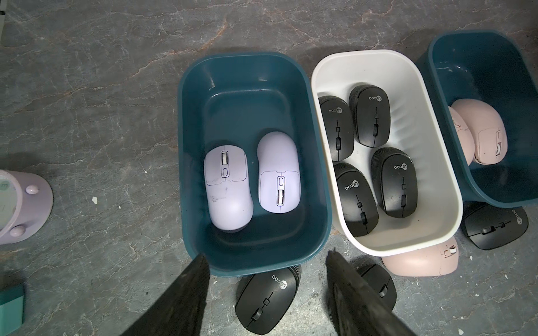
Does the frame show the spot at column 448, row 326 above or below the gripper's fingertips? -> The spot at column 448, row 326 appears below the gripper's fingertips in the frame.
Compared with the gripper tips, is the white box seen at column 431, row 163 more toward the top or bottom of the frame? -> The white box seen at column 431, row 163 is nearer the top of the frame than the gripper tips.
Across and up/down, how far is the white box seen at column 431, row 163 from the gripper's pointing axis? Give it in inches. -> It's 8.8 in to the right and 1.3 in down in the gripper's frame.
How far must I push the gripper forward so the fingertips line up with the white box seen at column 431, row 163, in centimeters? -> Estimated 16.7 cm.
